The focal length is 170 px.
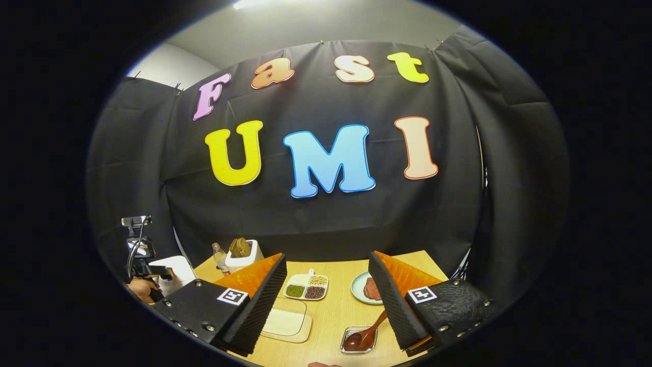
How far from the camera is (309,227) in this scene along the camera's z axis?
69.2 cm

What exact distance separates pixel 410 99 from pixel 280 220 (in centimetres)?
90.0

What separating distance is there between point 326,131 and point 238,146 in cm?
43.0

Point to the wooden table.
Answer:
(331, 316)

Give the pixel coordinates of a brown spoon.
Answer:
(360, 339)

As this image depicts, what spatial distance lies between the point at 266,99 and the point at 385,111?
1.895ft

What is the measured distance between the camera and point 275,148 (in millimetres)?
682

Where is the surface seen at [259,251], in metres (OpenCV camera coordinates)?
(-0.305, 0.331, 0.641)

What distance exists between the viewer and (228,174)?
0.684 metres

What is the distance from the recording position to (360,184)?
658 millimetres

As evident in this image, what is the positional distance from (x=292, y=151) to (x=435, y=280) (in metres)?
0.686

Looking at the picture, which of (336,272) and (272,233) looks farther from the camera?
(272,233)

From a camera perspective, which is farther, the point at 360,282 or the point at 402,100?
the point at 402,100

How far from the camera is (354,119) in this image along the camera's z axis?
64.6 cm

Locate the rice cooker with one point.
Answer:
[181, 266]

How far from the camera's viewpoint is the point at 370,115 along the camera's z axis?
2.092 feet

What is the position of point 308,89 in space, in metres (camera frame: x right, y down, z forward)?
(-0.087, -0.527, 0.653)

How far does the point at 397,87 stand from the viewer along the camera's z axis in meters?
0.615

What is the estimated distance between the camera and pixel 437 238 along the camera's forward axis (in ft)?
2.062

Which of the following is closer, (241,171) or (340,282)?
(340,282)
